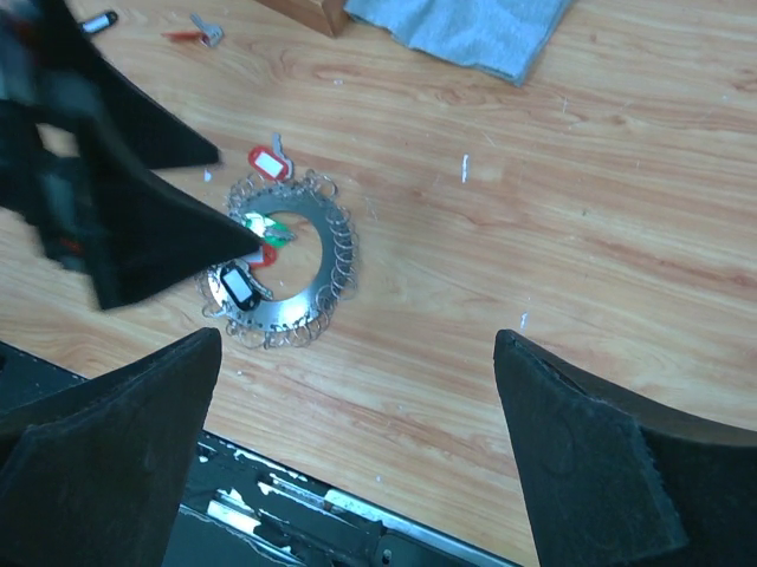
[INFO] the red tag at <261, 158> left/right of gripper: left
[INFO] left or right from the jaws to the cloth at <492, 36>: right
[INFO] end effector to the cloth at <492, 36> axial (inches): 13.9
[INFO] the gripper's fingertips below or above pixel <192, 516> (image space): above
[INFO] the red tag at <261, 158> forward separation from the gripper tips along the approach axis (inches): 11.8
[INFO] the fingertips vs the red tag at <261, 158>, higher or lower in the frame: lower
